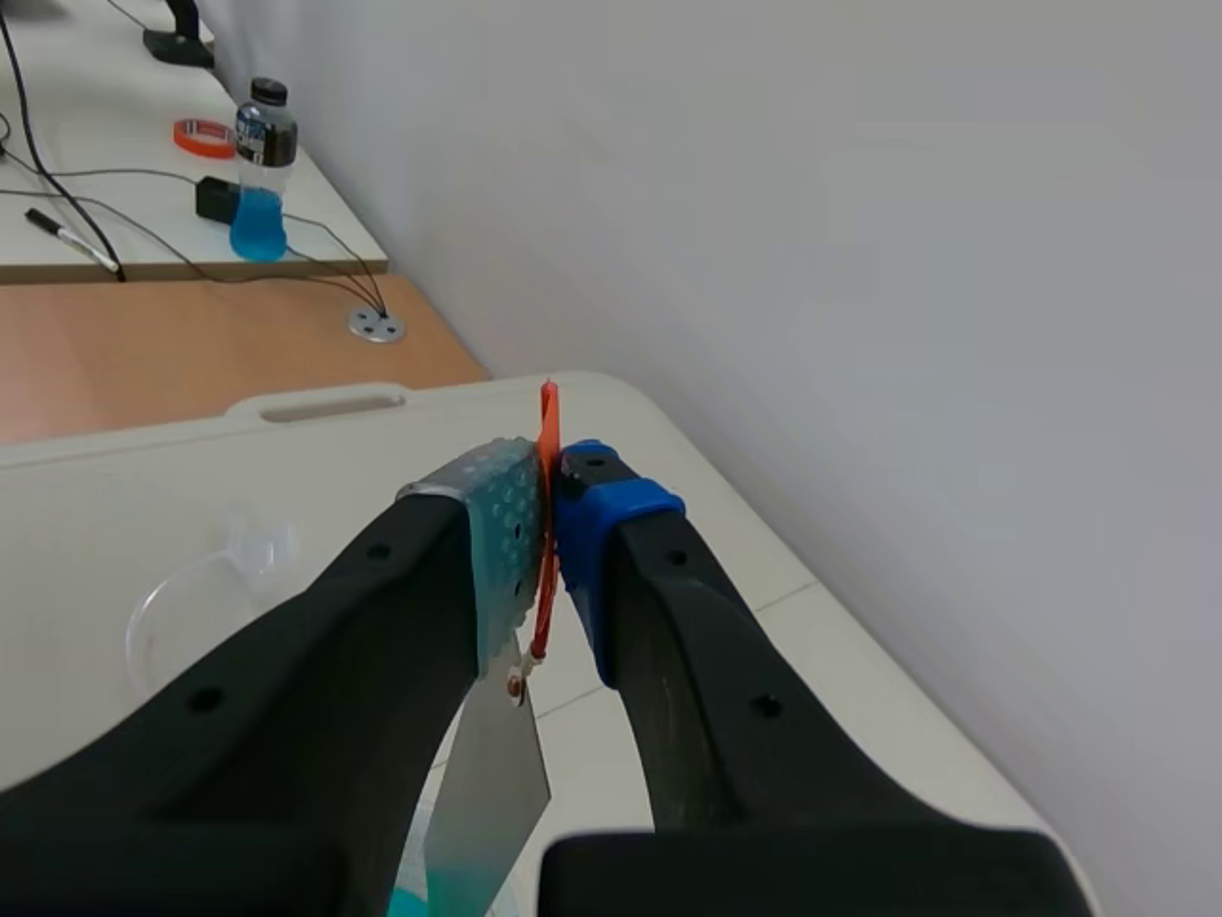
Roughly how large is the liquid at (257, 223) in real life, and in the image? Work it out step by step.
True size ~ 9.3 cm
Endpoints: (257, 188), (257, 260)
Apparent size = 260 - 188 = 72 px
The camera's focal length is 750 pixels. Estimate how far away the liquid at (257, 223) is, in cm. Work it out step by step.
Distance = focal length * true size / apparent size = 750 * 9.3 / 72 = 96.9 cm
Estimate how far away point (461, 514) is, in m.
0.098
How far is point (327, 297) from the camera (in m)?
1.003
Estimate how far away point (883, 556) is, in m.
0.628
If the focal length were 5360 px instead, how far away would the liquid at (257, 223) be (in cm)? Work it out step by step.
Distance = focal length * true size / apparent size = 5360 * 9.3 / 72 = 692.3 cm
